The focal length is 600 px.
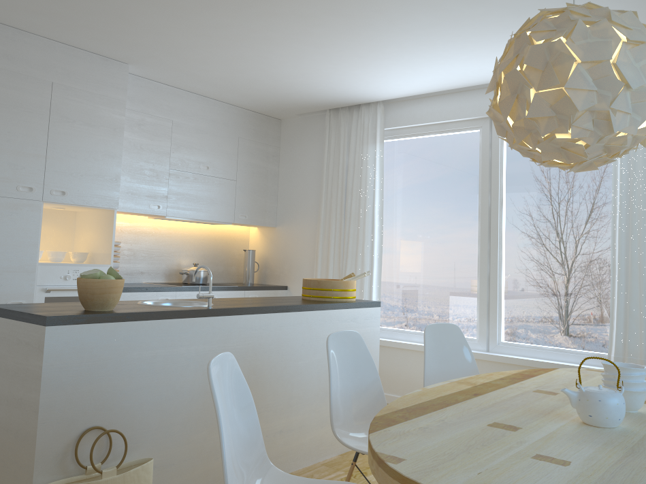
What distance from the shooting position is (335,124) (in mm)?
5860

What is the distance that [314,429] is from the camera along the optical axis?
3700 mm

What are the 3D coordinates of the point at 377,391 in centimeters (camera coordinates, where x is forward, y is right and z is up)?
(283, 25, -69)

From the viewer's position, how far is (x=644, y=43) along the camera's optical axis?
2.01 m

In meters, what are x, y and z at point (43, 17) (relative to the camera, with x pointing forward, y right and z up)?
(3.79, -1.80, 1.45)

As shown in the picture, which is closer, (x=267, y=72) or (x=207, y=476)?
(x=207, y=476)

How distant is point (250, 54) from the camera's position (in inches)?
171

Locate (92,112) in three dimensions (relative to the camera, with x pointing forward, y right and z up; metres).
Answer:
(4.45, -1.73, 0.97)

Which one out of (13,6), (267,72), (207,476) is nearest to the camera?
(207,476)

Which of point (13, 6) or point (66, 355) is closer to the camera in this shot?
point (66, 355)

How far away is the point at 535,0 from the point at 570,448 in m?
2.53

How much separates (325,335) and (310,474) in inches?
31.1

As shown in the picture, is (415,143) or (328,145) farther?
(328,145)

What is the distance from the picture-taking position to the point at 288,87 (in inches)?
203

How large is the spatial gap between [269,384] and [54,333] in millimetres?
1312

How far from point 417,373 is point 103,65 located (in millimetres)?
3561

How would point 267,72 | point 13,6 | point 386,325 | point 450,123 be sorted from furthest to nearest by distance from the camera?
point 386,325 > point 450,123 > point 267,72 > point 13,6

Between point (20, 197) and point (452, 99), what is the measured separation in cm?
346

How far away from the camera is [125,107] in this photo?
184 inches

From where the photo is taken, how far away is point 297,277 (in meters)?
6.11

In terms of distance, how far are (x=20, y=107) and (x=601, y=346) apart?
4.41 m

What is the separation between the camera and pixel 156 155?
5142 millimetres

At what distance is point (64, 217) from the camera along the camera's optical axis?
193 inches
